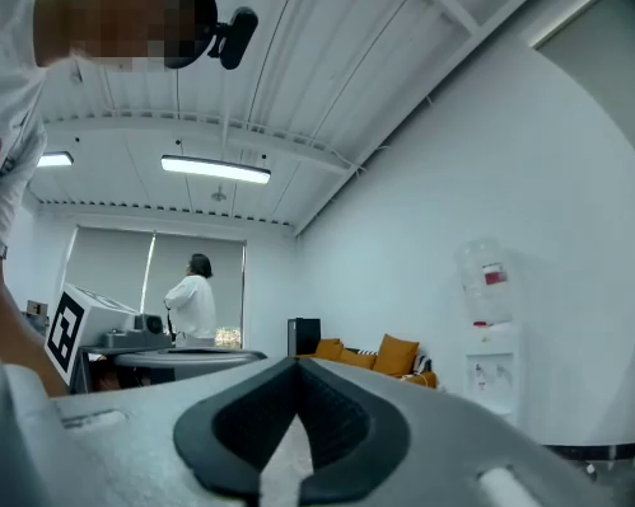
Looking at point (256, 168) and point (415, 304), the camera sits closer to point (415, 304).
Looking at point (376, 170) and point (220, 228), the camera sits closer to point (376, 170).
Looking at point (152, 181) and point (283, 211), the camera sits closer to point (152, 181).
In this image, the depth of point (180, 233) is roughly 3.01 metres.
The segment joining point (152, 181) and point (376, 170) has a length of 3.10 metres.
